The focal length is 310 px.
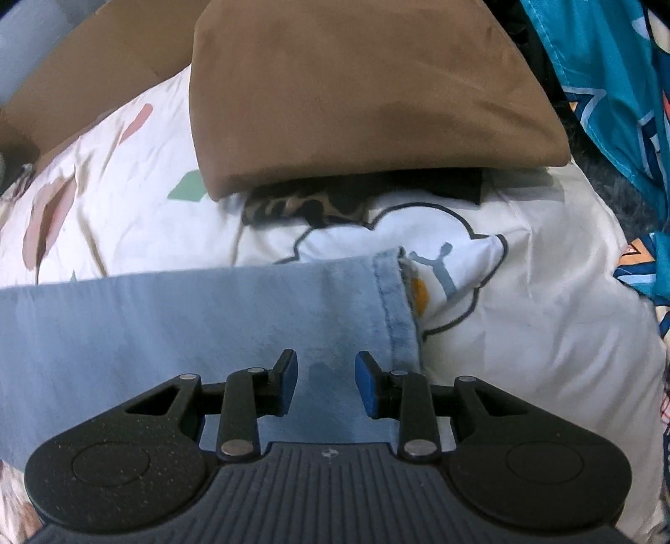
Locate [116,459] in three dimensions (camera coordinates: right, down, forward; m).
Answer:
(-0.042, 0.035, 0.043)

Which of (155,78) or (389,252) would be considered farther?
(155,78)

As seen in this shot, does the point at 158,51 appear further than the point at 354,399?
Yes

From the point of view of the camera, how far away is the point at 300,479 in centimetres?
4.8

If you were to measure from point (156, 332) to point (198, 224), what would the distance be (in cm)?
10.1

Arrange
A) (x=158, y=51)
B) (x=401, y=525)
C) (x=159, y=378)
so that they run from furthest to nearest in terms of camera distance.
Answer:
(x=158, y=51) > (x=159, y=378) > (x=401, y=525)

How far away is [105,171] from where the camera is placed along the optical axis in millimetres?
334

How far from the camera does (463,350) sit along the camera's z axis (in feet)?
0.587

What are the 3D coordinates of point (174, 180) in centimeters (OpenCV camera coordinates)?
(-16.2, -10.8, 28.1)

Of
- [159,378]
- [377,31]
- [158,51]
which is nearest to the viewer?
[377,31]

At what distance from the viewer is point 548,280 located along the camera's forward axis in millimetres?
176

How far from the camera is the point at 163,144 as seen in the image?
12.24 inches

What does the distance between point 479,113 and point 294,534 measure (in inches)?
8.44

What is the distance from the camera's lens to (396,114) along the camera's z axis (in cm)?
17.0

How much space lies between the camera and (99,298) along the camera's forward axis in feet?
0.788

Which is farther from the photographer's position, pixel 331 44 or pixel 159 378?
pixel 159 378

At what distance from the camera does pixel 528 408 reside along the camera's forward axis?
0.064 meters

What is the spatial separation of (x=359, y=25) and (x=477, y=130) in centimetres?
11.7

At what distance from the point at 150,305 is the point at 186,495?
0.219 meters

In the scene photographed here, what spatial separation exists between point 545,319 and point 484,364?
0.054 meters

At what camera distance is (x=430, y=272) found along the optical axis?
0.638ft

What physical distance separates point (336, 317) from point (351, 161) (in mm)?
98

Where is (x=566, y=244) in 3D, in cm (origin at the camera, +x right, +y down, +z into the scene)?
(17.2, -2.9, 17.8)
